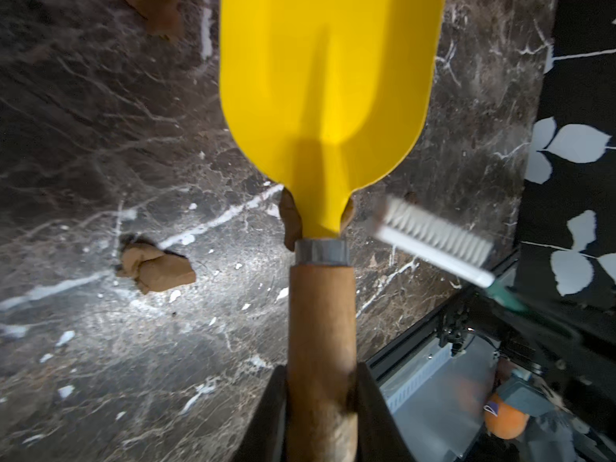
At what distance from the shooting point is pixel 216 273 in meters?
0.192

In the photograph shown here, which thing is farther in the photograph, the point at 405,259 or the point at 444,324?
the point at 444,324

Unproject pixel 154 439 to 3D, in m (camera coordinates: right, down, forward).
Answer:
(-0.108, 0.137, 0.191)

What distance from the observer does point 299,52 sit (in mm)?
85

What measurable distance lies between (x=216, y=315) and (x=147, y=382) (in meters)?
0.056

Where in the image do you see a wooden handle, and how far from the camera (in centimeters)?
(321,322), 7.6 centimeters

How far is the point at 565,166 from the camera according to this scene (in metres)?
0.575

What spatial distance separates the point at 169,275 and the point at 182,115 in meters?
0.091

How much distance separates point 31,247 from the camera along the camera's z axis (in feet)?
0.433

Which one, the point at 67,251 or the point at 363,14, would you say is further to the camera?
the point at 67,251

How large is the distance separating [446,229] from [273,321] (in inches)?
6.10

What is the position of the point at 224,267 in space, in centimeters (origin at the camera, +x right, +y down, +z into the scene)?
(-6.1, 2.5, 19.4)

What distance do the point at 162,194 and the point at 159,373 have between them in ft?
0.372

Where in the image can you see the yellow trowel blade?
(328, 98)

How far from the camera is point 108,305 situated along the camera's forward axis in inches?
6.15

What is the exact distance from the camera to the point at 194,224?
0.576 ft

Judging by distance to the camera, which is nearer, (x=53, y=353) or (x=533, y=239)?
(x=53, y=353)

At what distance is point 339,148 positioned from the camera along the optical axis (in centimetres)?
9.2

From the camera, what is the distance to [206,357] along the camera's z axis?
201mm
